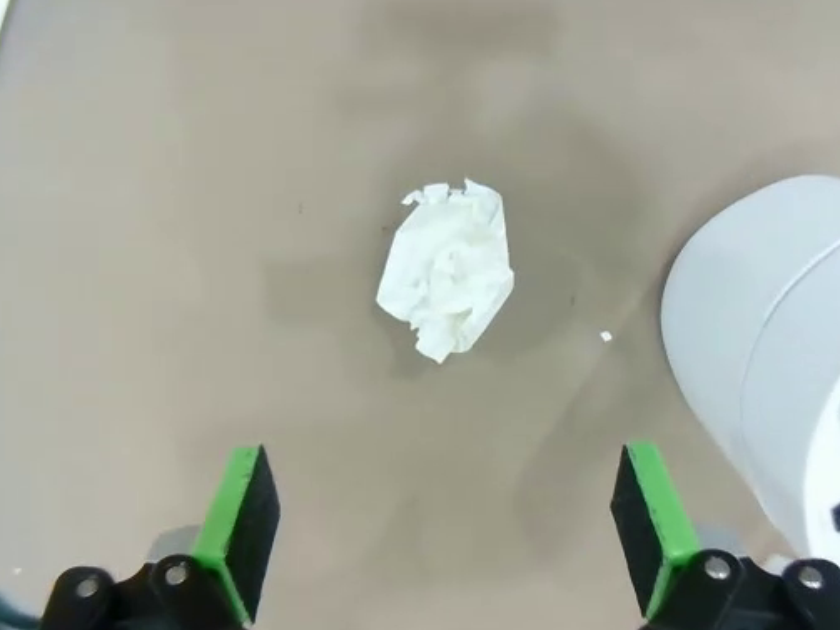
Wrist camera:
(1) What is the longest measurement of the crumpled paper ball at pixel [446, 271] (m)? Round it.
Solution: Measured along its longest side, the crumpled paper ball at pixel [446, 271] is about 0.07 m.
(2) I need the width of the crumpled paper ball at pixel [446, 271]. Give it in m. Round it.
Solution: Edge to edge, the crumpled paper ball at pixel [446, 271] spans 0.05 m.
